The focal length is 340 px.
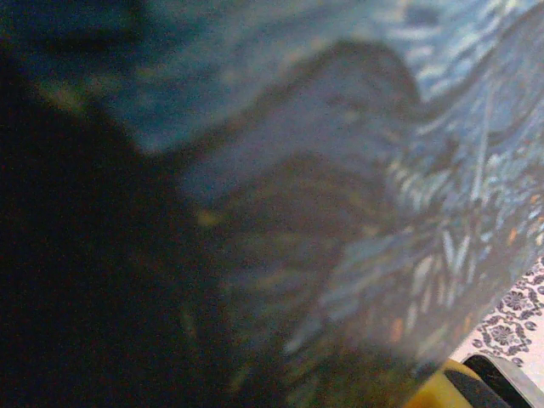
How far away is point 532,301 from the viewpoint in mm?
523

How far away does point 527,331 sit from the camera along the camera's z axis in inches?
20.35

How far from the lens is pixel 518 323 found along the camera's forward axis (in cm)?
52.6

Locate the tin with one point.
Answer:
(357, 170)

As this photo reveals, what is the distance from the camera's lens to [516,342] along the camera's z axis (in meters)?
0.52
